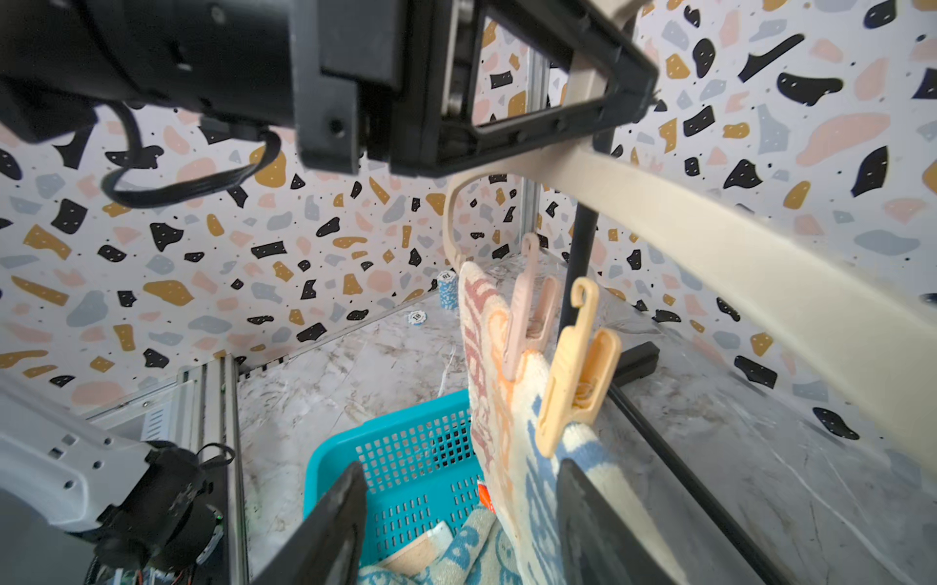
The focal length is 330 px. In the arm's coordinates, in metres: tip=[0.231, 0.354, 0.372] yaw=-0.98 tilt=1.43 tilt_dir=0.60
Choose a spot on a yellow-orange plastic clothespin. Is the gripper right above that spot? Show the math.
Yellow-orange plastic clothespin: pixel (578, 365)
Spot straight below the gripper: below the picture
Gap right in the picture ~ 0.042 m
Gap up in the picture ~ 0.034 m
Picture right, in the arm's axes = (cos(yaw), sin(yaw)) = (cos(-0.98), sin(-0.98)) = (0.557, -0.830)
Picture up, in the arm's axes = (-sin(yaw), cos(yaw)) = (0.830, 0.557)
Move = gap right * picture right + gap up * picture up = 0.042 * (0.557, -0.830) + 0.034 * (0.830, 0.557) = (0.052, -0.016) m
New position = tip + move = (0.231, 0.354) + (0.052, -0.016) = (0.283, 0.338) m
Length of the move = sqrt(0.052**2 + (-0.016)**2) = 0.054 m
Lined up (within 0.02 m)? 0.054 >= 0.02, so no
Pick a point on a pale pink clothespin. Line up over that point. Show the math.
Pale pink clothespin: pixel (521, 312)
Spot straight below the gripper: below the picture
Gap right in the picture ~ 0.028 m
Gap up in the picture ~ 0.078 m
Picture right, in the arm's axes = (cos(yaw), sin(yaw)) = (cos(-0.98), sin(-0.98)) = (0.557, -0.830)
Picture up, in the arm's axes = (-sin(yaw), cos(yaw)) = (0.830, 0.557)
Move = gap right * picture right + gap up * picture up = 0.028 * (0.557, -0.830) + 0.078 * (0.830, 0.557) = (0.080, 0.020) m
New position = tip + move = (0.231, 0.354) + (0.080, 0.020) = (0.311, 0.374) m
Length of the move = sqrt(0.080**2 + 0.020**2) = 0.082 m
Lined up before moving (within 0.02 m)? 0.082 >= 0.02, so no
